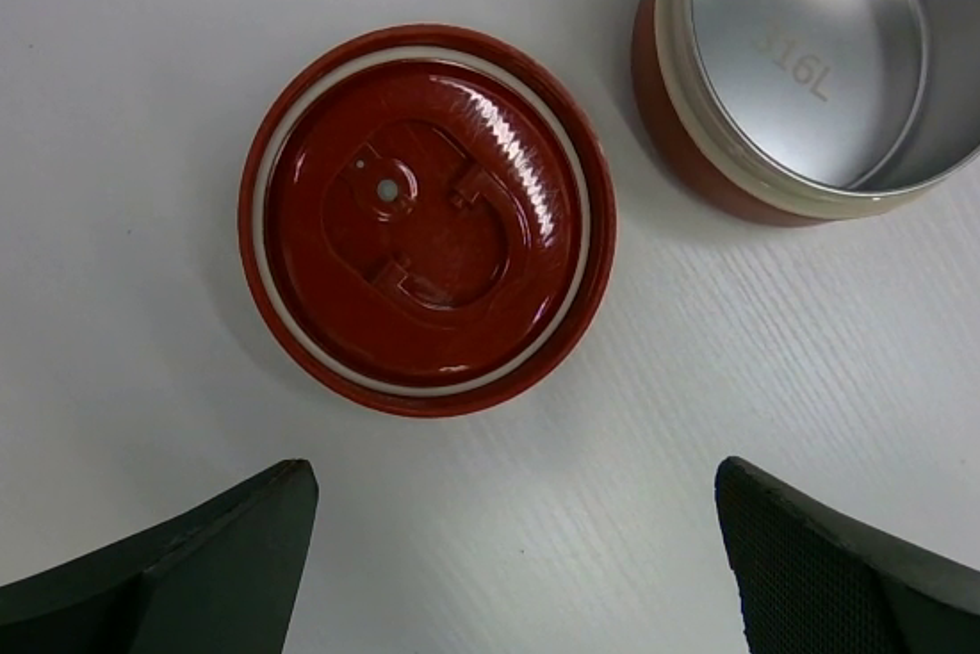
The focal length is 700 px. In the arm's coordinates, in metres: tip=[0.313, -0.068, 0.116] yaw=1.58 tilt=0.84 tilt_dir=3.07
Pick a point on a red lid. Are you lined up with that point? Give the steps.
Red lid: pixel (426, 207)
Going straight down, the gripper lands at: (488, 431)
Offset right in the picture ≈ -0.020 m
Offset up in the picture ≈ 0.074 m
Picture right, in the arm's axes = (cos(yaw), sin(yaw)) = (cos(1.58), sin(1.58)) = (-0.009, 1.000)
Picture up, in the arm's axes = (-sin(yaw), cos(yaw)) = (-1.000, -0.009)
Move = offset right × picture right + offset up × picture up = -0.020 × (-0.009, 1.000) + 0.074 × (-1.000, -0.009) = (-0.074, -0.021) m
Target = tip + move = (0.313, -0.068) + (-0.074, -0.021) = (0.239, -0.089) m
Distance to move = √((-0.074)² + (-0.021)²) = 0.077 m
Lined up (within 0.02 m)? 0.077 ≥ 0.02, so no
